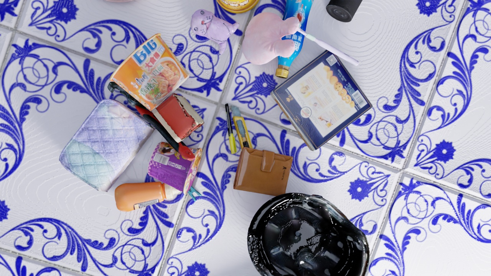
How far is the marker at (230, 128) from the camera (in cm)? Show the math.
Edge pixels: (227, 103), (233, 153)
Physical size across the line of sight ≈ 12.4 cm
Size in the image = √((233 - 227)² + (153 - 103)²) = 50 px
Focal length ≈ 350 px
Distance = focal length · physical size / size in the image = 350 · 12.4 / 50 = 86.8 cm
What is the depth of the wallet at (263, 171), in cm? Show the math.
Edge pixels: (237, 167), (288, 177)
Physical size across the line of sight ≈ 12.8 cm
Size in the image = √((288 - 237)² + (177 - 167)²) = 52 px
Distance = focal length · physical size / size in the image = 350 · 12.8 / 52 = 86.2 cm
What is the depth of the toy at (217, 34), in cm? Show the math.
Edge pixels: (192, 15), (229, 37)
Physical size across the line of sight ≈ 10.1 cm
Size in the image = √((229 - 192)² + (37 - 15)²) = 43 px
Distance = focal length · physical size / size in the image = 350 · 10.1 / 43 = 82.2 cm
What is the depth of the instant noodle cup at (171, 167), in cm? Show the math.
Edge pixels: (152, 154), (196, 172)
Physical size across the line of sight ≈ 11.2 cm
Size in the image = √((196 - 152)² + (172 - 154)²) = 48 px
Distance = focal length · physical size / size in the image = 350 · 11.2 / 48 = 81.7 cm
